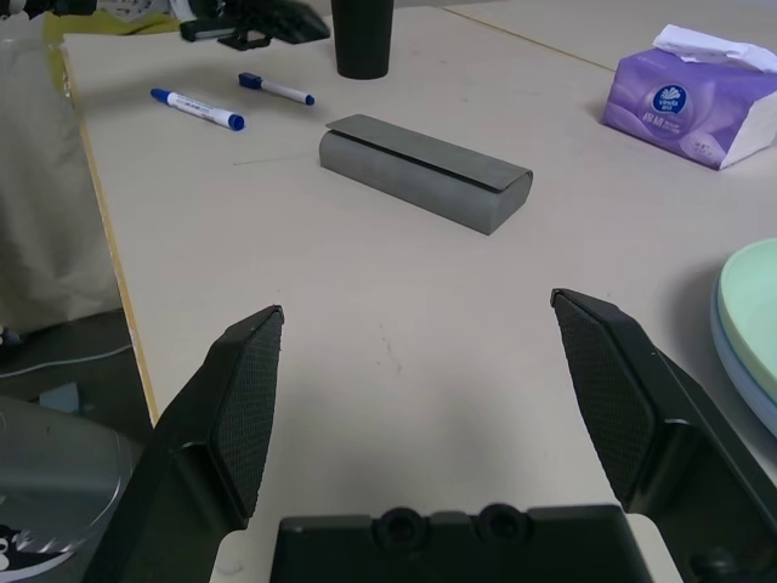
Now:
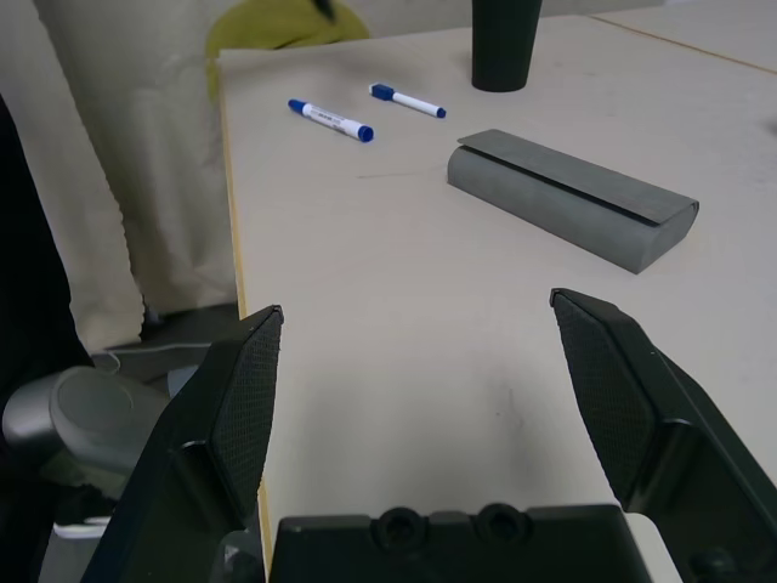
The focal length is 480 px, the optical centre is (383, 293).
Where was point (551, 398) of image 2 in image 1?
[424, 345]
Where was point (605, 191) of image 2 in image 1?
[457, 165]
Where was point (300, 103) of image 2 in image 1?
[164, 93]
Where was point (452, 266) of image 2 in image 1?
[330, 242]
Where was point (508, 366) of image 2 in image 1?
[385, 322]
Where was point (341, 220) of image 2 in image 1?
[219, 207]
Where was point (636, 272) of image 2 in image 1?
[488, 234]
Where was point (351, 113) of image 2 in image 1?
[219, 102]
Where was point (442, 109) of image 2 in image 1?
[310, 97]
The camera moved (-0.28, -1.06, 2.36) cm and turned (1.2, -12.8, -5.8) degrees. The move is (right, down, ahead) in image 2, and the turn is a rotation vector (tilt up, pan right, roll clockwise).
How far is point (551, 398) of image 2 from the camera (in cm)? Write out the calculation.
Match in image 1: (424, 345)
Lens distortion: small
With the camera's turn undone = (424, 345) rotated by (-1.2, 12.8, 5.8) degrees = (530, 367)
Disparity in y = 367 − 398 = -31 px
Pixels from centre = 367 − 293 = 74 px
Depth = (focal length × move down − pixels from centre × move ahead) / disparity = (480 × (-1.06) − 74 × 2.36) / (-31) = (-508.8 − 174.64) / (-31) = -683.44 / (-31) = 22.0 cm
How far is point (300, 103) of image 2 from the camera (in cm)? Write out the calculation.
Match in image 1: (164, 93)
Lens distortion: small
With the camera's turn undone = (164, 93) rotated by (-1.2, 12.8, 5.8) degrees = (303, 103)
Disparity in x = 303 − 300 = 3 px, too small to triangulate
Depth ≈ 49.1 cm
